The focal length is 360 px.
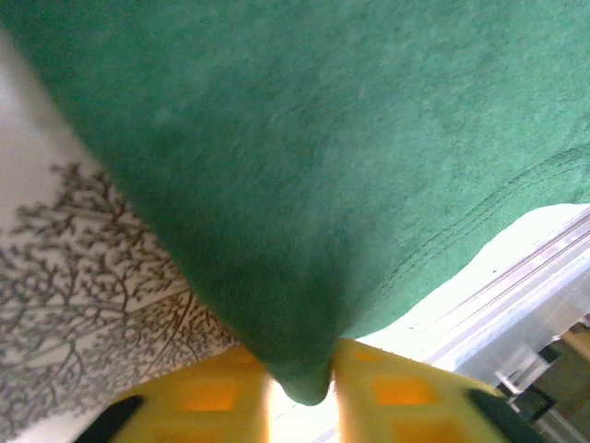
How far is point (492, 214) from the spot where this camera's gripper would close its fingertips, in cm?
7.3

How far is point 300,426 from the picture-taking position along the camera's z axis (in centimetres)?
15.6

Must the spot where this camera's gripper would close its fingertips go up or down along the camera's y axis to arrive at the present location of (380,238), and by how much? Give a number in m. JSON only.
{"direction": "up", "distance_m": 0.030}

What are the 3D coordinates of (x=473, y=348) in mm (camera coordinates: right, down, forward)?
(128, 92, 259)

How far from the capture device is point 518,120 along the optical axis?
91 millimetres

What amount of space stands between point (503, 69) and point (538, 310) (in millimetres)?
323

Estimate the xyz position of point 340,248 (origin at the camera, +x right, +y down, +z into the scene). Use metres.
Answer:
(0.009, 0.006, 0.081)

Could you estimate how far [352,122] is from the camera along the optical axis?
0.062 m

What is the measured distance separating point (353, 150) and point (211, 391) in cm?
5.5

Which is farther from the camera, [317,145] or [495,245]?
[495,245]

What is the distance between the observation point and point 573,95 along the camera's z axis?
3.82 inches

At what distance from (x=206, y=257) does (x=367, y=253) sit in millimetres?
41

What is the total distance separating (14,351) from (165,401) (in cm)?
2.4

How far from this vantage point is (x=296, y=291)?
3.13 inches

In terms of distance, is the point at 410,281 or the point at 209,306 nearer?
the point at 209,306

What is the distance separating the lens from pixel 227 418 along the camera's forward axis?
0.057 m

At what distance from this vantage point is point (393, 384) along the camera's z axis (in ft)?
0.232

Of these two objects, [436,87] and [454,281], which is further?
[454,281]

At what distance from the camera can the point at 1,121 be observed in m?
0.035

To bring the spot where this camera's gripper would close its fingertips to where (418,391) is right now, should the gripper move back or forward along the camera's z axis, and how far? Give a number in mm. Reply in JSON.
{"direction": "back", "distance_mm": 25}

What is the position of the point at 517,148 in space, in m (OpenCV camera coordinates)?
(0.061, -0.021, 0.099)

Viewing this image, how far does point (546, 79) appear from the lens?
0.284 feet

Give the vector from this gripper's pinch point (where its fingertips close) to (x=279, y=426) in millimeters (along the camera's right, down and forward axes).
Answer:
(-9, 46, 46)

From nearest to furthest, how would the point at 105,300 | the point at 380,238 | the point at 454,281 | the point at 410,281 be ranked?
the point at 105,300
the point at 380,238
the point at 410,281
the point at 454,281

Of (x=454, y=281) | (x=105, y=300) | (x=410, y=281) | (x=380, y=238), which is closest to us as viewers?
(x=105, y=300)

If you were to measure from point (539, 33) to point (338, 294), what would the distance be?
0.236 ft
